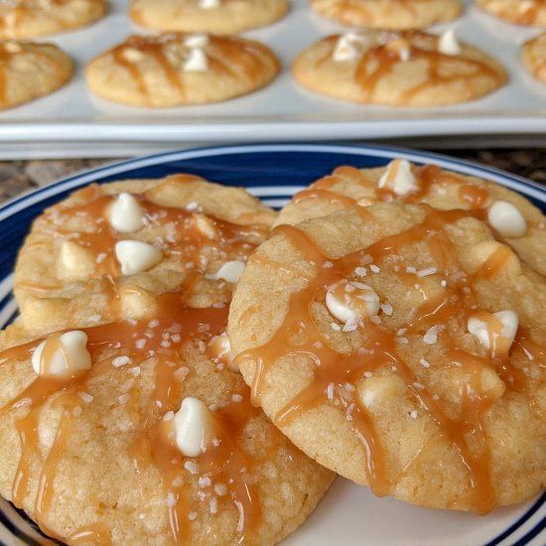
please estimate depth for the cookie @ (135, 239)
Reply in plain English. 27.8 cm or so.
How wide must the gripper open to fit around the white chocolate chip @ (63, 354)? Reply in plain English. It's about 0.8 cm across.
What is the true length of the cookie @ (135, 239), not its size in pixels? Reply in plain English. 6.8 cm end to end.
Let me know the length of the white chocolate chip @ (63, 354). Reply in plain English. My estimate is 1.2 cm.
